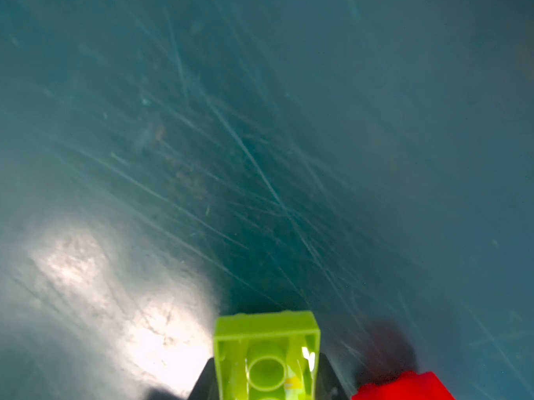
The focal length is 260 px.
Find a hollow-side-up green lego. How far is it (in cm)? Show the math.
Location: (266, 346)
Endpoints: (215, 369), (316, 369)
Size in the image = 316 - 215 = 101 px
Real size ≈ 3.1 cm
Distance = focal length × real size / size in the image = 260 × 3.1 / 101 = 8.0 cm
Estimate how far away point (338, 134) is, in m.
0.082
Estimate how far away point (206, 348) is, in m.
0.098
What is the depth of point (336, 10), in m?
0.074
